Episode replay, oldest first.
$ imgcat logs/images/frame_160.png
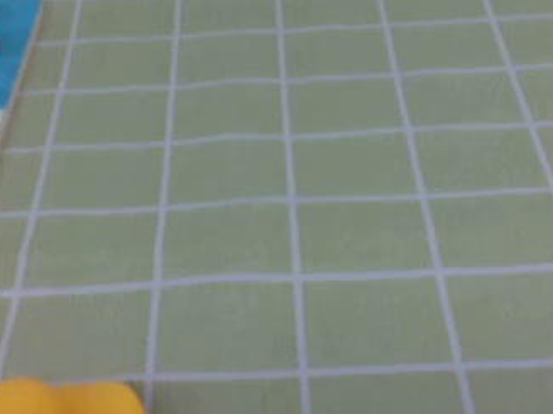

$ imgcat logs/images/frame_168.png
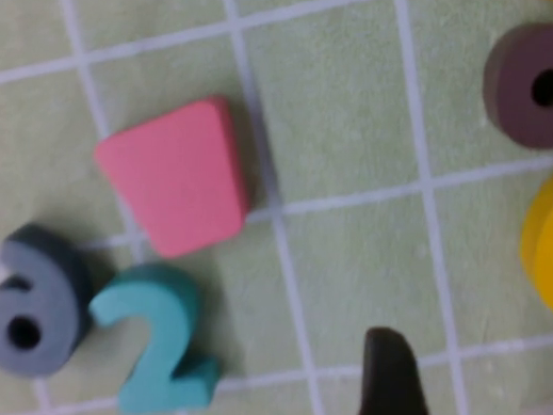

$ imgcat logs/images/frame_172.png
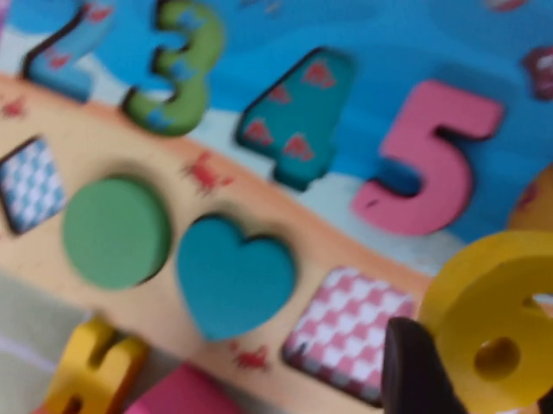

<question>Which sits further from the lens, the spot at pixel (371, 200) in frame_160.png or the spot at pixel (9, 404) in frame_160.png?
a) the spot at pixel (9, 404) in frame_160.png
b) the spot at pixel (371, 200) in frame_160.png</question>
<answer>b</answer>
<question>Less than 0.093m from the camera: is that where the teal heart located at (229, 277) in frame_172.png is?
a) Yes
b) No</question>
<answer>b</answer>
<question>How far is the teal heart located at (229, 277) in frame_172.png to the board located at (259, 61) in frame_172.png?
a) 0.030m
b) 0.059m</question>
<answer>b</answer>
